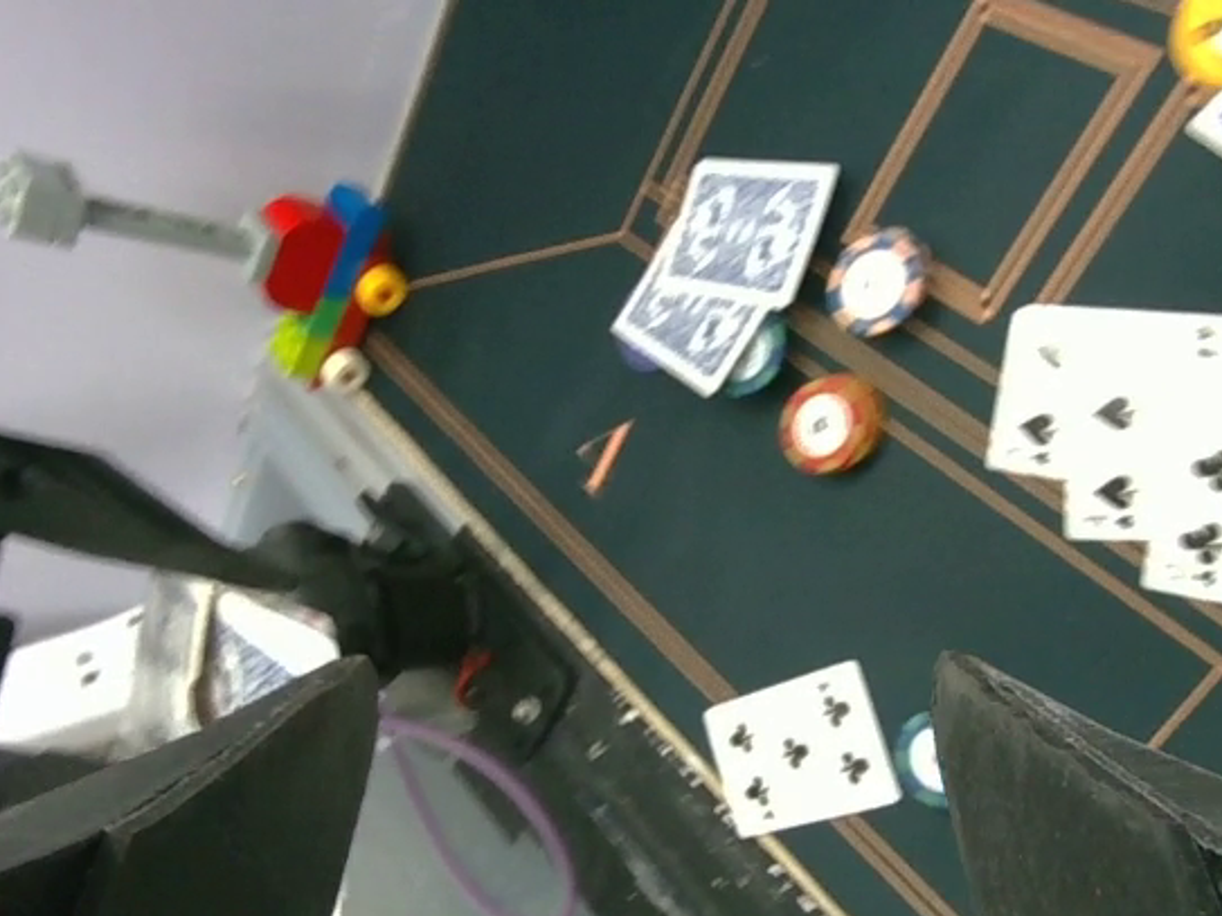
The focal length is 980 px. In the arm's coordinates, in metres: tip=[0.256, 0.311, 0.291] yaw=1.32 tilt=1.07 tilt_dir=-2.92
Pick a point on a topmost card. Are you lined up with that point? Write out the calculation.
Topmost card: at (755, 208)
Spot straight below the gripper: (1128, 671)
Error right in the image ~ -0.146 m
Error up in the image ~ 0.209 m
Image right, in the arm's axes = (cos(yaw), sin(yaw)) = (cos(1.32), sin(1.32)) = (0.248, 0.969)
Image up, in the arm's axes = (-sin(yaw), cos(yaw)) = (-0.969, 0.248)
Move = error right * image right + error up * image up = -0.146 * (0.248, 0.969) + 0.209 * (-0.969, 0.248) = (-0.239, -0.090) m
Goal = tip + move = (0.256, 0.311) + (-0.239, -0.090) = (0.017, 0.221) m
Length of the move = sqrt((-0.239)**2 + (-0.090)**2) = 0.255 m
Lined up (within 0.02 m)? 0.255 >= 0.02, so no
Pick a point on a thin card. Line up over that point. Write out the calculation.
Thin card: at (689, 327)
Spot straight below the gripper: (1128, 671)
Error right in the image ~ -0.180 m
Error up in the image ~ 0.159 m
Image right, in the arm's axes = (cos(yaw), sin(yaw)) = (cos(1.32), sin(1.32)) = (0.248, 0.969)
Image up, in the arm's axes = (-sin(yaw), cos(yaw)) = (-0.969, 0.248)
Move = error right * image right + error up * image up = -0.180 * (0.248, 0.969) + 0.159 * (-0.969, 0.248) = (-0.199, -0.135) m
Goal = tip + move = (0.256, 0.311) + (-0.199, -0.135) = (0.057, 0.176) m
Length of the move = sqrt((-0.199)**2 + (-0.135)**2) = 0.240 m
Lined up before moving (within 0.02 m)? 0.240 >= 0.02, so no
